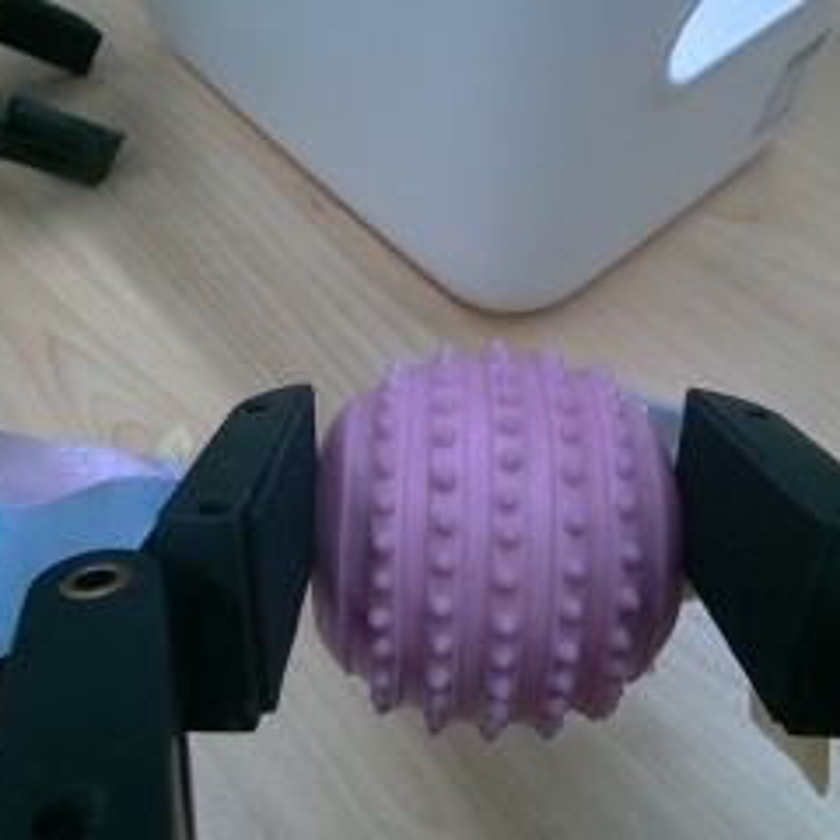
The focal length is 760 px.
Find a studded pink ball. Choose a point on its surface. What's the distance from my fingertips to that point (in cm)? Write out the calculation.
Where the fingertips would meet: pixel (496, 463), depth ≈ 11.2 cm
Studded pink ball: pixel (495, 572), depth ≈ 8.9 cm
Forward = object depth - fingertip depth = 8.9 - 11.2 = -2.3 cm
Right of the fingertips ≈ -0.2 cm
Down from the fingertips ≈ 1.1 cm
Straight-line distance = √(forward² + right² + down²) = √((-2.3)² + (-0.2)² + 1.1²) = 2.6 cm
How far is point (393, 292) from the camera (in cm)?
27.2
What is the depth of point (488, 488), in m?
0.092
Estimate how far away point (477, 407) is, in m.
0.098
